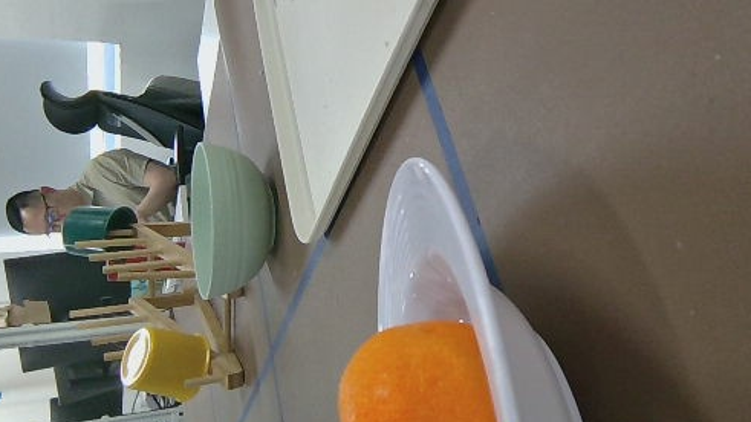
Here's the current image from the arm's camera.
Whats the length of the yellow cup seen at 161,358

Approximately 9.3 cm

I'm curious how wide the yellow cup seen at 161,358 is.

Approximately 6.5 cm

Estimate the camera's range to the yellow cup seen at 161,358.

Approximately 74.1 cm

